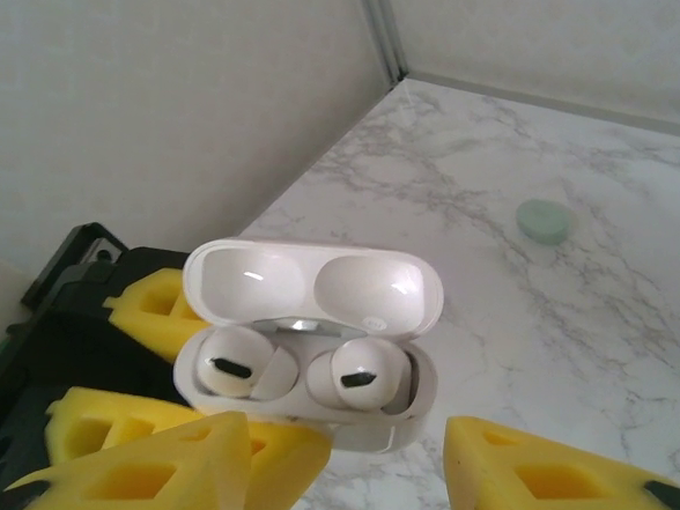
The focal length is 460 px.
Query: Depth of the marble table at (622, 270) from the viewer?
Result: Approximately 18.2 in.
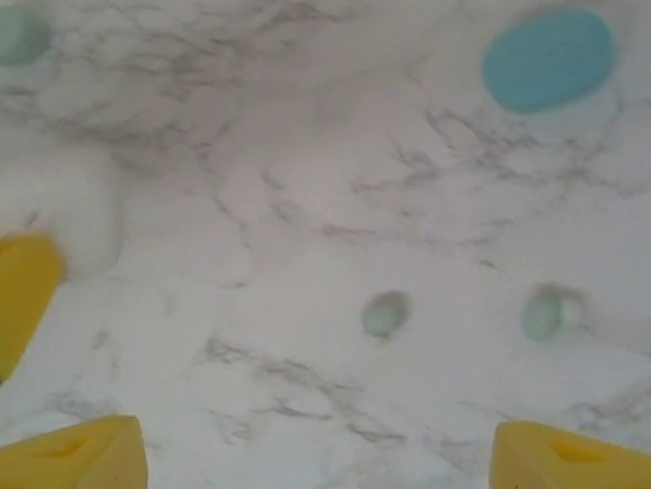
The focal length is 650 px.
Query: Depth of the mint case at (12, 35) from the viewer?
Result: Approximately 18.2 in.
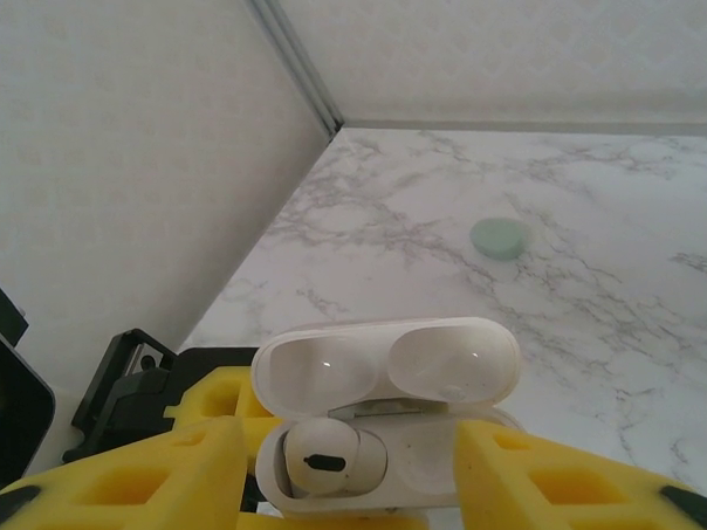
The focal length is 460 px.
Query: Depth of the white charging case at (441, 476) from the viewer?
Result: Approximately 3.9 in.
